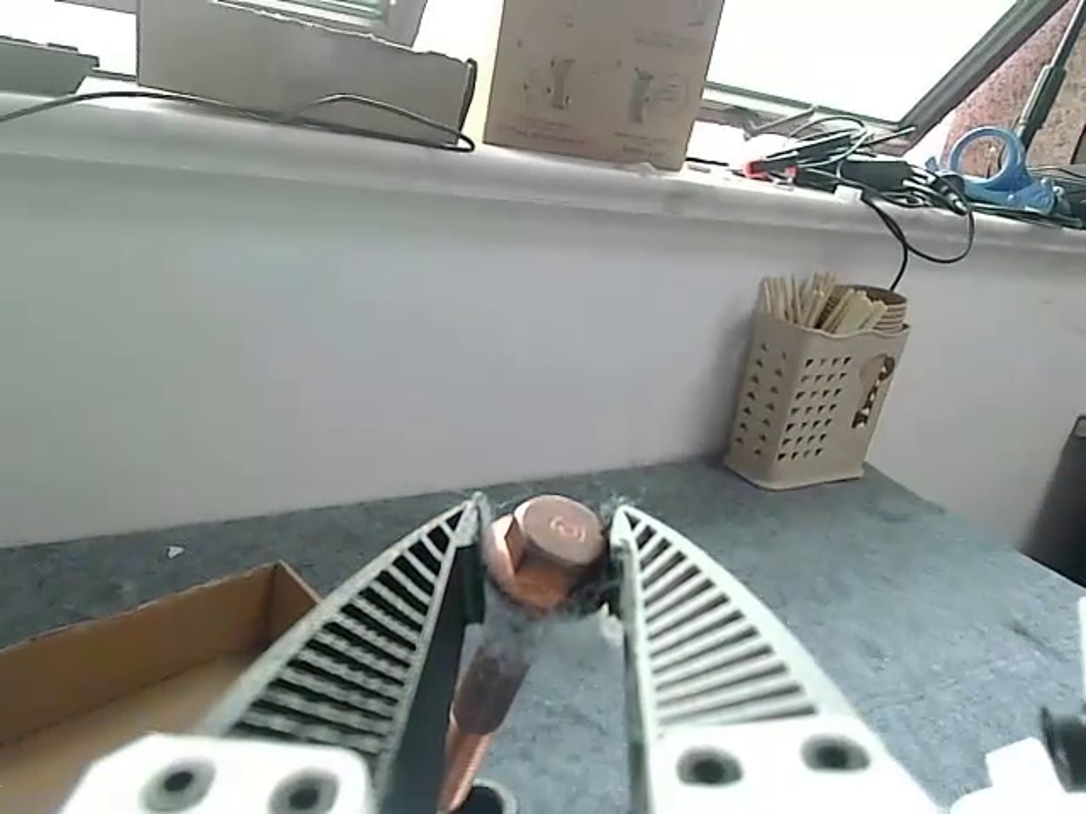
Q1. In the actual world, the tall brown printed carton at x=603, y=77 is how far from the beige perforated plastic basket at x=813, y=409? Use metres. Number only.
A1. 0.348

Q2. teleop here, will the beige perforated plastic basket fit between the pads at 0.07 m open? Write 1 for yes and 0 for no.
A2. 0

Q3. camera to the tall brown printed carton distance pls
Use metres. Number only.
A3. 0.582

